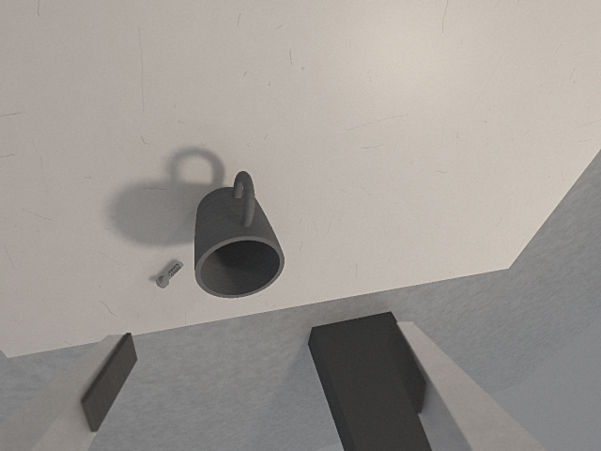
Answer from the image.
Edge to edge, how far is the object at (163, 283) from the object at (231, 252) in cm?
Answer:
5.3
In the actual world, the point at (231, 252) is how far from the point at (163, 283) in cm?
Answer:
10.3
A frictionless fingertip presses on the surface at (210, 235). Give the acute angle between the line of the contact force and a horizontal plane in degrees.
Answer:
2
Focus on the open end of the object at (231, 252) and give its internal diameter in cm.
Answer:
7.8
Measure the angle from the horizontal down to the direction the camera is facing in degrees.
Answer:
45
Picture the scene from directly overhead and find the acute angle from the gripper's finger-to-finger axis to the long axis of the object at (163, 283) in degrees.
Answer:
42
